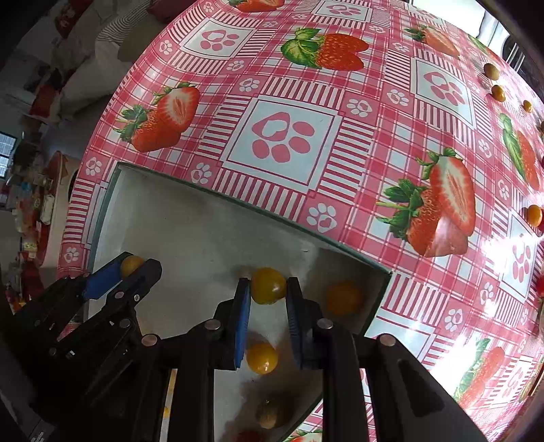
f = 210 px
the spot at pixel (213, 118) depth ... 159mm.
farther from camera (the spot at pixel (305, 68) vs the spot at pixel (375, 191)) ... The spot at pixel (305, 68).
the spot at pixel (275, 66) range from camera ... 150mm.
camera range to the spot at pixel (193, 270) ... 144mm.
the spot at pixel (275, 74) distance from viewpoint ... 149mm.
